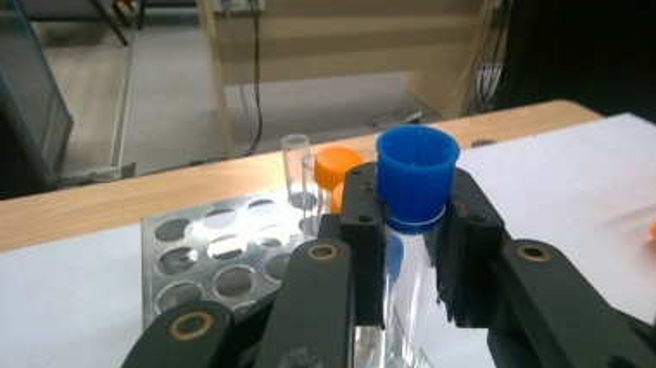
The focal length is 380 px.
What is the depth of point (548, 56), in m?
1.329
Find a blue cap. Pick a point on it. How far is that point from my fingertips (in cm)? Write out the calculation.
Where the fingertips would meet: pixel (397, 214), depth ~ 11.4 cm
Blue cap: pixel (423, 185), depth ~ 8.7 cm
Forward = object depth - fingertip depth = 8.7 - 11.4 = -2.7 cm
Right of the fingertips ~ 0.4 cm
Down from the fingertips ~ -0.8 cm
Total distance = sqrt(forward**2 + right**2 + down**2) = sqrt((-2.7)**2 + 0.4**2 + (-0.8)**2) = 2.8 cm
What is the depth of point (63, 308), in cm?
23.7
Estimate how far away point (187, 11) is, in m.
3.689
